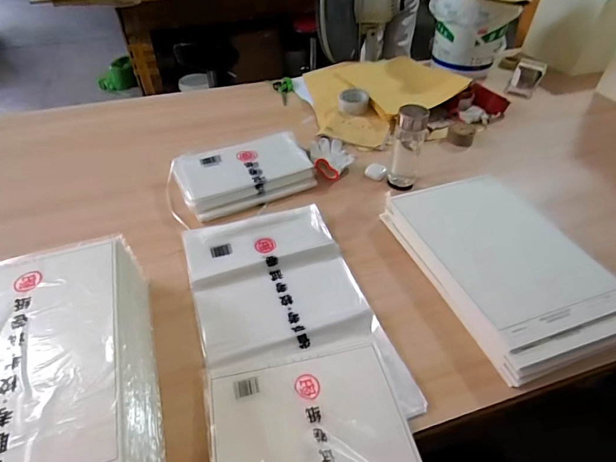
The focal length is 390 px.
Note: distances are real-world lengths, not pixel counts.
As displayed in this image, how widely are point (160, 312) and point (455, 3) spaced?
4.033ft

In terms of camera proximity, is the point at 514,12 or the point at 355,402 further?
the point at 514,12

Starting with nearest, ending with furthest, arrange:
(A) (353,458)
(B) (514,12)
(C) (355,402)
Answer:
(A) (353,458) → (C) (355,402) → (B) (514,12)

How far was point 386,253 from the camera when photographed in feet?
2.51

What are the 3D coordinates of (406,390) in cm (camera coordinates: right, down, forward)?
(14.3, 23.1, 56.5)

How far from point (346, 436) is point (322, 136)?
776 millimetres

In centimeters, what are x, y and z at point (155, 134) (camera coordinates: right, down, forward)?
(-43.8, -27.7, 111.2)

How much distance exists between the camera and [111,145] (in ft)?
3.54

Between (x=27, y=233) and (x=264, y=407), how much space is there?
815 millimetres

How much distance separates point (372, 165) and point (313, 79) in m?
0.49

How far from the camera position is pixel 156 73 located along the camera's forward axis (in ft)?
8.18

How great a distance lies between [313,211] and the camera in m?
0.83

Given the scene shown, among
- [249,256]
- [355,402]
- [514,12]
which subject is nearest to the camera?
[355,402]

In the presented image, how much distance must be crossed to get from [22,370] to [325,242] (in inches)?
20.25

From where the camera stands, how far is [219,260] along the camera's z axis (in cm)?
75.4

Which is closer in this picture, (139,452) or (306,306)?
(139,452)

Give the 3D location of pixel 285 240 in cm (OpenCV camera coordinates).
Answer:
(-4.6, 2.0, 78.9)

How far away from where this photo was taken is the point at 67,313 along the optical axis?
524 millimetres

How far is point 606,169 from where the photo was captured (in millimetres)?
1117

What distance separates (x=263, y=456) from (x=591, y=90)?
4.632ft

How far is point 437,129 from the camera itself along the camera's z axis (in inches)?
42.63

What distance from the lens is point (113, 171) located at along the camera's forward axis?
107.6 centimetres

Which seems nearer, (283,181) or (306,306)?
(306,306)
